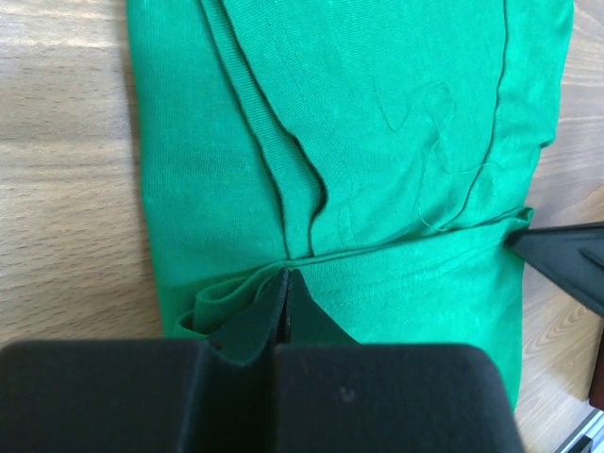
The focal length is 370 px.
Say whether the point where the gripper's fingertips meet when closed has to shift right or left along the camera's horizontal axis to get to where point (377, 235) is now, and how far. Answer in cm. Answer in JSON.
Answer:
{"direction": "right", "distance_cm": 4.0}

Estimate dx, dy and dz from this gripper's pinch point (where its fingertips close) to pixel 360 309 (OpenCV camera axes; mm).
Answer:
(32, 17, 19)

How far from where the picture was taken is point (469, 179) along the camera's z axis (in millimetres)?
203

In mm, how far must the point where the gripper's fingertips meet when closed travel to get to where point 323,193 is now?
37

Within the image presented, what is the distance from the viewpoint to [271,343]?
78mm

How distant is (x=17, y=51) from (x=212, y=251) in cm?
7.6

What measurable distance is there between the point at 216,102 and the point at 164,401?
0.109 m

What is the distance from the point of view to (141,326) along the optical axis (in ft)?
0.418

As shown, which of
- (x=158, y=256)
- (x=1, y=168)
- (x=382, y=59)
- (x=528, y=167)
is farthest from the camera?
(x=528, y=167)

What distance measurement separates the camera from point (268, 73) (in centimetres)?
12.8

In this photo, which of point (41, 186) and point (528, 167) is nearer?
point (41, 186)

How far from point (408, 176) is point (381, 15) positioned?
69mm

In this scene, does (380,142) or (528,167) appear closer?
(380,142)

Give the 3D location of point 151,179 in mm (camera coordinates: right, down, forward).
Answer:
(-48, -16, 116)

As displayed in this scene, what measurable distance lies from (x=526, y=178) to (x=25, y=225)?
0.266 m

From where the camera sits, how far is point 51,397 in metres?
0.031

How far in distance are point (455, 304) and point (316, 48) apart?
155 millimetres

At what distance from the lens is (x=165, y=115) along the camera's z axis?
11.4cm

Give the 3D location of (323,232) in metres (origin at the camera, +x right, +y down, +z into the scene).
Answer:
(0.008, 0.001, 0.152)

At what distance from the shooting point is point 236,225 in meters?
0.132

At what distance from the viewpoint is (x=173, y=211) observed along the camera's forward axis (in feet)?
0.394

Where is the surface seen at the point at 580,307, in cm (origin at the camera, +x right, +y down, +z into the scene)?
(29.1, 8.0, 38.4)

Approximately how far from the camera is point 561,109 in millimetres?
268

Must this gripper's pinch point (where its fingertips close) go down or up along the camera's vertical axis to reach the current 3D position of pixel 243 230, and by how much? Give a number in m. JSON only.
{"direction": "up", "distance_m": 0.019}

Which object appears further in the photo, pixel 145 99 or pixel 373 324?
pixel 373 324

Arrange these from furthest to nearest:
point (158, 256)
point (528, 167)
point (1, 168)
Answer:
point (528, 167)
point (158, 256)
point (1, 168)

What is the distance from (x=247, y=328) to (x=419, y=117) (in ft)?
0.440
